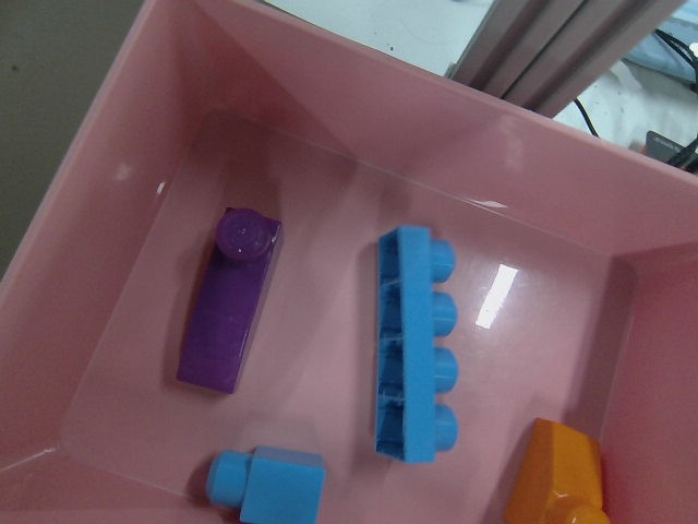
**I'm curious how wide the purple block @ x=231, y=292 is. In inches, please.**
1.3 in

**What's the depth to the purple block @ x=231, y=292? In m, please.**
0.275 m

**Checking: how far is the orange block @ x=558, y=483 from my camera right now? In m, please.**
0.263 m

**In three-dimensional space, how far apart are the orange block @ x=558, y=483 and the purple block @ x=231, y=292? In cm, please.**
19.9 cm

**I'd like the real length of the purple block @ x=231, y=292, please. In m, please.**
0.097 m

